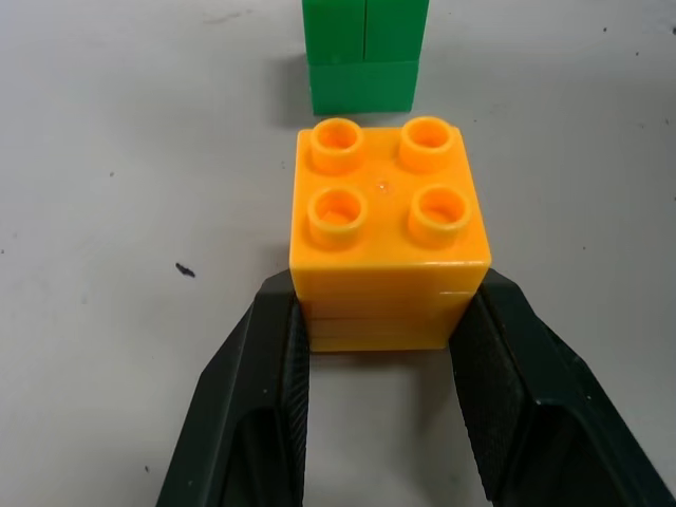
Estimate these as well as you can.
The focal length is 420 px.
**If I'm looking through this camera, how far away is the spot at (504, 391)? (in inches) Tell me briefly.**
Approximately 2.5 in.

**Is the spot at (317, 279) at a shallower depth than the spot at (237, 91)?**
Yes

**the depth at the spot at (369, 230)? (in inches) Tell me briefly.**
2.9 in, roughly.

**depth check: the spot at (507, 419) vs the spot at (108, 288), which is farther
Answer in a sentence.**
The spot at (108, 288) is more distant.

